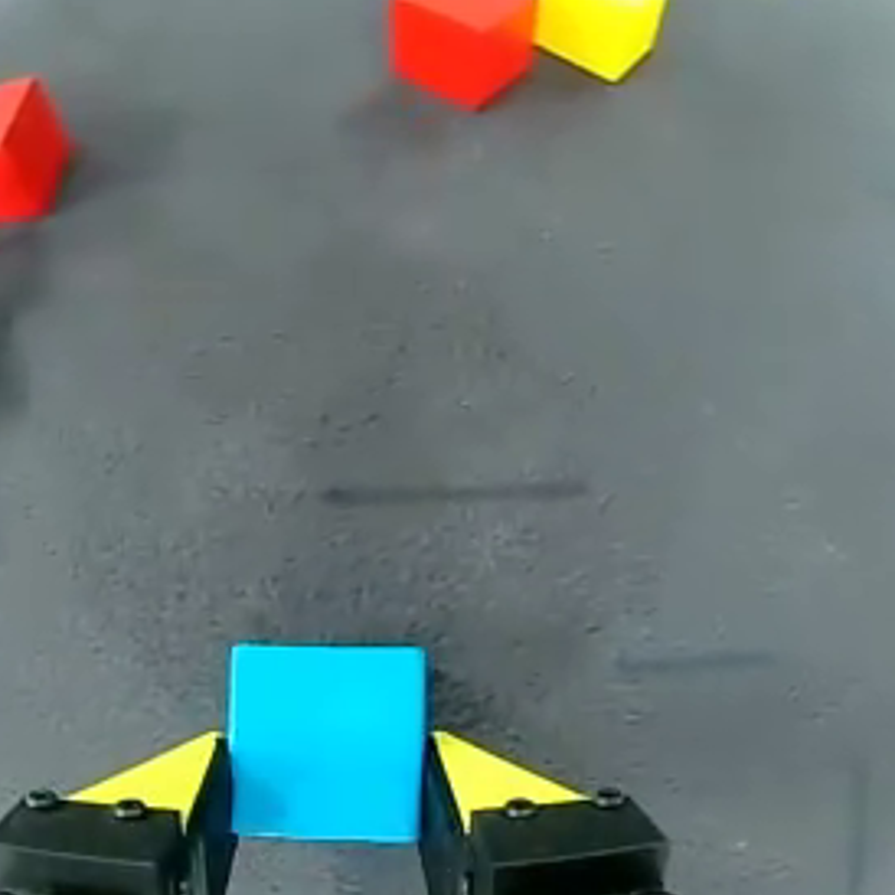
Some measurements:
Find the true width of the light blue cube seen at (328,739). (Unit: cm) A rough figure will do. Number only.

3

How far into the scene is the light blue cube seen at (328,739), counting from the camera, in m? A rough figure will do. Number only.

0.09

